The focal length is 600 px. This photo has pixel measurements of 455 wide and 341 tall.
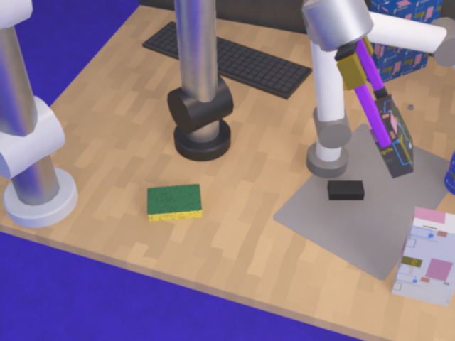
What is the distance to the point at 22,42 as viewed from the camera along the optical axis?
9.637 feet

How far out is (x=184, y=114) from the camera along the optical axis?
3.974 feet

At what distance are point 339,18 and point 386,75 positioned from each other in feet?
2.587

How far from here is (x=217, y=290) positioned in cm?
107.1

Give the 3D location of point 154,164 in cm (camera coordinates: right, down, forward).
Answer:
(-15.5, -1.3, 128.7)

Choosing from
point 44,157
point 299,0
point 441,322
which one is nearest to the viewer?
point 441,322

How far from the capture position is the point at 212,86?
1.190 meters

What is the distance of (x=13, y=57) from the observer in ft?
3.089

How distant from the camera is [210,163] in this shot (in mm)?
1287

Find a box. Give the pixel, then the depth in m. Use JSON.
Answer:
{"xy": [345, 190], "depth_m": 1.192}

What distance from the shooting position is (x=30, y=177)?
3.644ft

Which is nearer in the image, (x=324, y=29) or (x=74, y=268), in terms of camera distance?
(x=324, y=29)

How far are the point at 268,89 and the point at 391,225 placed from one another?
466 mm

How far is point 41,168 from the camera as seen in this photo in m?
1.111

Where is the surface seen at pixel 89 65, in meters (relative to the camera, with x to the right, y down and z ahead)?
(-0.352, -0.268, 1.546)

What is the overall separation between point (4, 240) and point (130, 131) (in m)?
0.956

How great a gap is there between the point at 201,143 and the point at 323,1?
60.9 centimetres

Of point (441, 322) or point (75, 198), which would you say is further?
point (75, 198)
